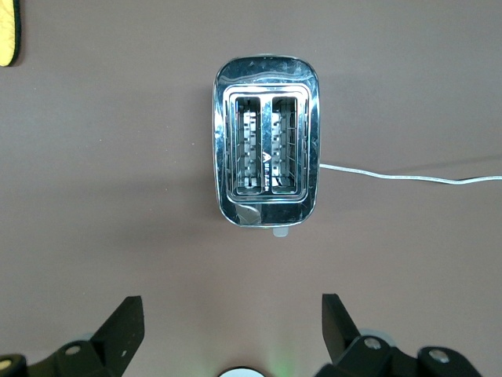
Give the two-axis move, ignoring depth, that centers the gripper on the toaster seen at 266,173. In inches, please. Positive means right and down.
1.3, -1.9
What's the forward offset of the toaster seen at 266,173 from the fingertips along the tool axis, in inches?
11.5
